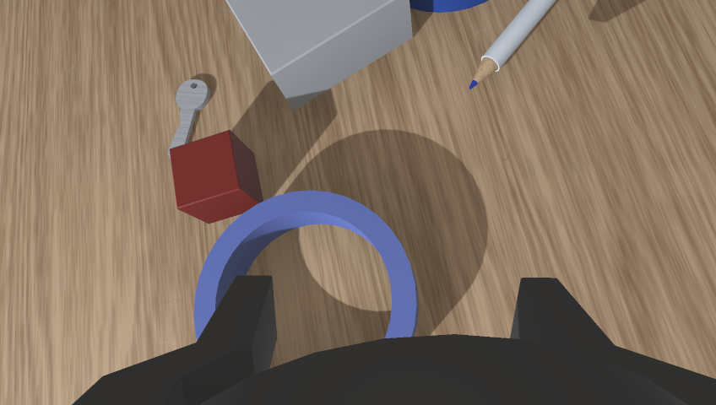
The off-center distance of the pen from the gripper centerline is 6 cm to the right.
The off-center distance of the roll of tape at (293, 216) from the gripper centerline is 4 cm to the left.
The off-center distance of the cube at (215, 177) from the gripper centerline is 7 cm to the left.
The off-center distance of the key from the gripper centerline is 10 cm to the left.
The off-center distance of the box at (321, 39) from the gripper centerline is 3 cm to the left.
